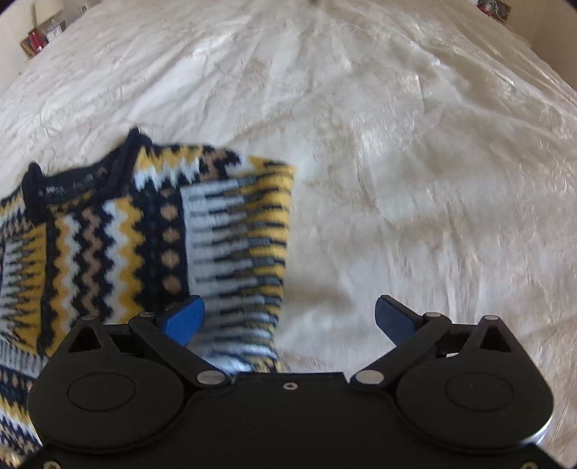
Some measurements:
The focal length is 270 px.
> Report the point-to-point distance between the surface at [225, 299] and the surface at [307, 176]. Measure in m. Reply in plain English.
Roughly 0.102 metres in a straight line.
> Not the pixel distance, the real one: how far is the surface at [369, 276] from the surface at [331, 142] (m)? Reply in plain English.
0.109 metres
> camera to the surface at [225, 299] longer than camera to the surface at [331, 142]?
Nope
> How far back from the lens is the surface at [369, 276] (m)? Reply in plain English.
Around 0.158 metres.
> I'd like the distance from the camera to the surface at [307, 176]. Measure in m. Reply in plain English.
Roughly 0.190 metres from the viewpoint.
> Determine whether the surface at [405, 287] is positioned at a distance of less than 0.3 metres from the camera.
Yep
